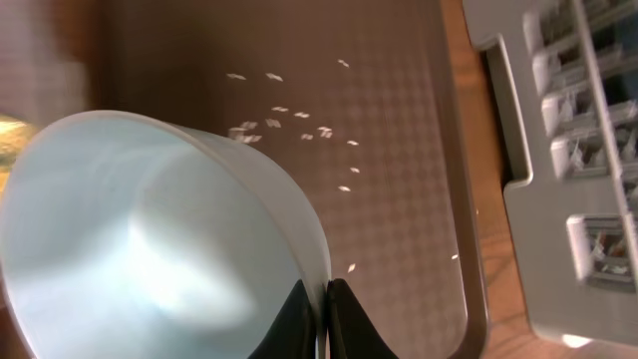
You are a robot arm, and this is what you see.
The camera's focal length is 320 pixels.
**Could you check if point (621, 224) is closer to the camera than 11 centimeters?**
No.

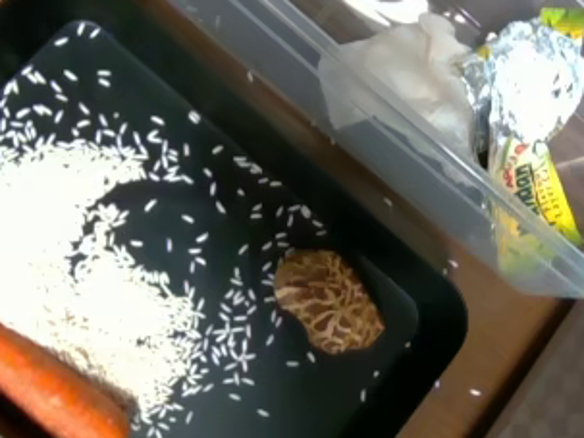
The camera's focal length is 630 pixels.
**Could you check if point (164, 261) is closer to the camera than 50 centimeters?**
Yes.

